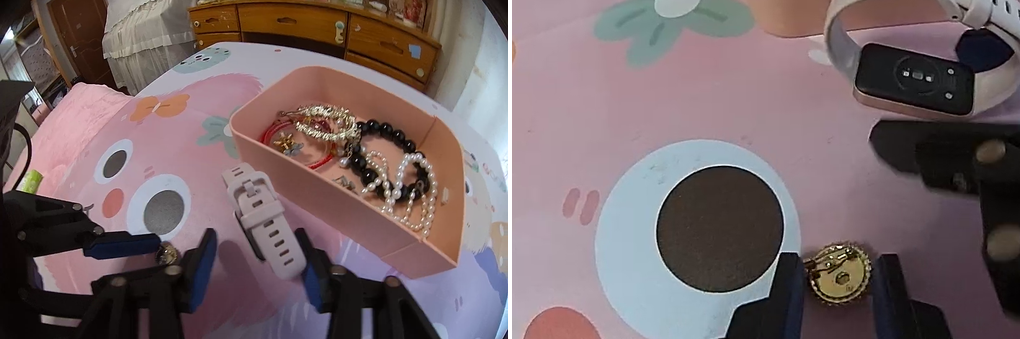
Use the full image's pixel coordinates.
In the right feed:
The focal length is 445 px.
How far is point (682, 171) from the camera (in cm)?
14.3
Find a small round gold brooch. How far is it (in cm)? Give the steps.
Location: (839, 283)
Opposite edges: (834, 244), (844, 303)
Size in pixels = √((844 - 834)² + (303 - 244)²) = 60 px
Actual size ≈ 1.8 cm
Distance from the camera = focal length × actual size / size in pixels = 445 × 1.8 / 60 = 13.3 cm
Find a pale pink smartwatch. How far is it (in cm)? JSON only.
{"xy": [928, 44], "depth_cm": 17.1}
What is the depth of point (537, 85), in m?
0.157
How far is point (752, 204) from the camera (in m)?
0.139
